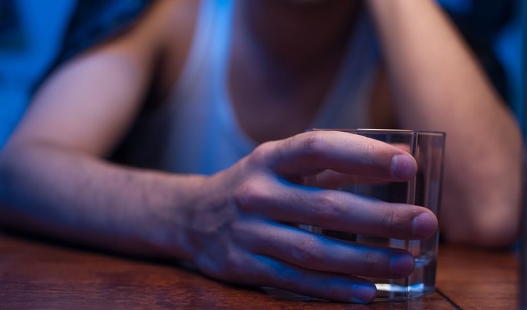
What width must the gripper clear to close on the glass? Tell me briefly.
Edge to edge, the glass spans 0.076 metres.
